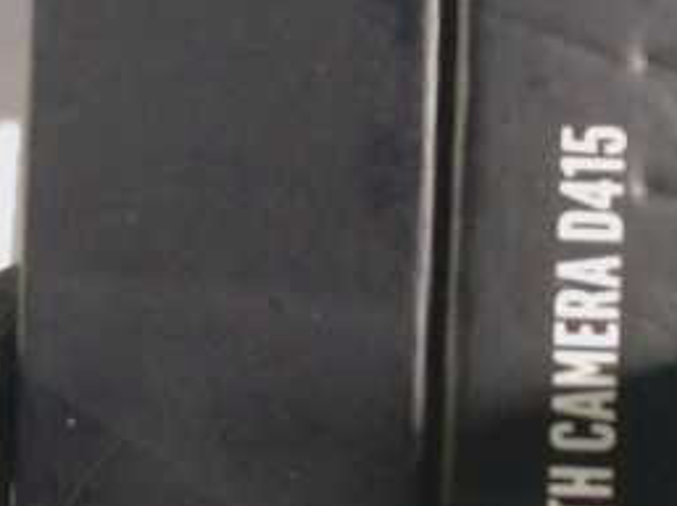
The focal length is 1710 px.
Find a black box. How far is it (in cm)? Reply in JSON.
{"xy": [227, 167], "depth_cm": 10.5}
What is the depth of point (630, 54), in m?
0.106
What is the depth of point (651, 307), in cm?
10.7
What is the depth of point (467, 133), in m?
0.107
